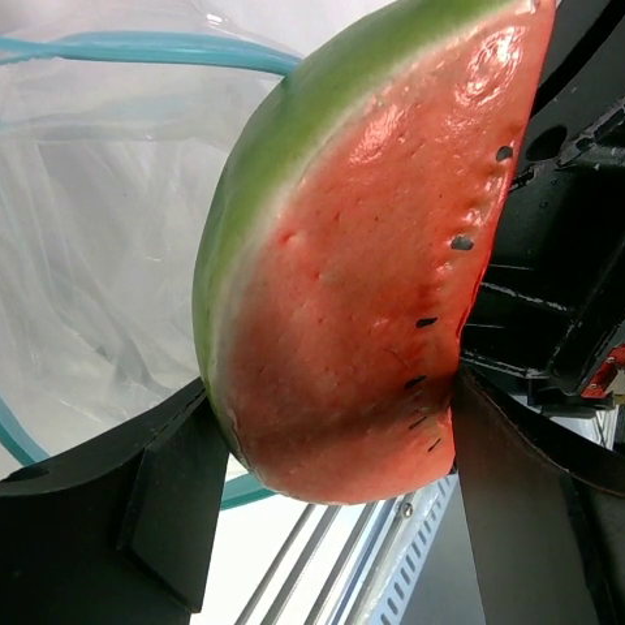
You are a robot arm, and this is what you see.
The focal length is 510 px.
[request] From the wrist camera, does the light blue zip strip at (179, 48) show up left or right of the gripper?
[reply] left
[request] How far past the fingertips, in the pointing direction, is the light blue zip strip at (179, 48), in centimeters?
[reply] around 15.8 cm
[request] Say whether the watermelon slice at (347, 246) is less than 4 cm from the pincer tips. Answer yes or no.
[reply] no
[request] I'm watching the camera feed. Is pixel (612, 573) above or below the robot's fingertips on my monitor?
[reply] below
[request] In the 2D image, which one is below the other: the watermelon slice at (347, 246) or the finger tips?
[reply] the finger tips
